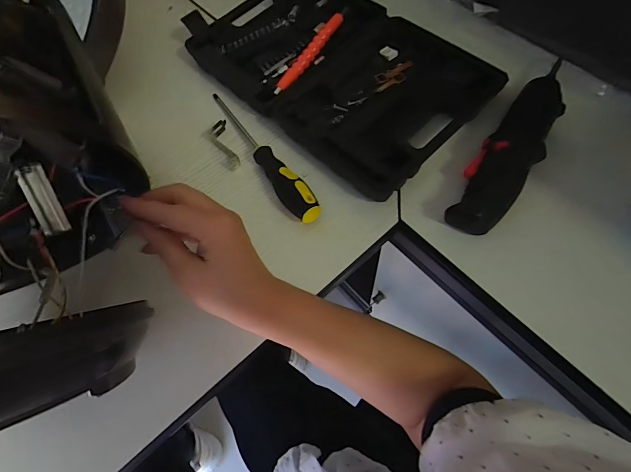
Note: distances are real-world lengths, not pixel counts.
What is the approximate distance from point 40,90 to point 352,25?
1.220 ft

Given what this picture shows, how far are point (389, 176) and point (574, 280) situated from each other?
0.26 metres

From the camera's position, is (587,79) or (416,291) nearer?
(587,79)

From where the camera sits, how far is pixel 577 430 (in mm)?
242

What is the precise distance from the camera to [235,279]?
248 mm

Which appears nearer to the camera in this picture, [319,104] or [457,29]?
[319,104]

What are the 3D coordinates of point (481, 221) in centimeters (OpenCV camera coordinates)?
(14.9, -1.3, 32.1)

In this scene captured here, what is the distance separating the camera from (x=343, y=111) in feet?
1.36

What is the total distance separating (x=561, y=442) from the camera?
241mm

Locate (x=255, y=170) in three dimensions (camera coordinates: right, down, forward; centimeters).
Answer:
(-6.7, -7.3, 39.7)

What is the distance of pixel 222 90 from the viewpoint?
1.476ft

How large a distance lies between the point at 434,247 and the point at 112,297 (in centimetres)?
32.9

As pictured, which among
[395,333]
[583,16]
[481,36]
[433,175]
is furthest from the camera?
[481,36]

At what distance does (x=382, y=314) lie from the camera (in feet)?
2.46

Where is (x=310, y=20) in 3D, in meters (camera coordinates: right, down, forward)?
(-0.007, -0.290, 0.479)

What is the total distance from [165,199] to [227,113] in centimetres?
20.6

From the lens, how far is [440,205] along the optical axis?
1.160ft

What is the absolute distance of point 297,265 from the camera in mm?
363

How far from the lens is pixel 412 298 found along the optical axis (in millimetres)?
599

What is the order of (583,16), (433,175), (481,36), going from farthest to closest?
(481,36), (583,16), (433,175)

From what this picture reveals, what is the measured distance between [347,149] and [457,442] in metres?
0.28

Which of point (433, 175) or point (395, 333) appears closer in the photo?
point (395, 333)

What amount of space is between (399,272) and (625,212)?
27.9cm
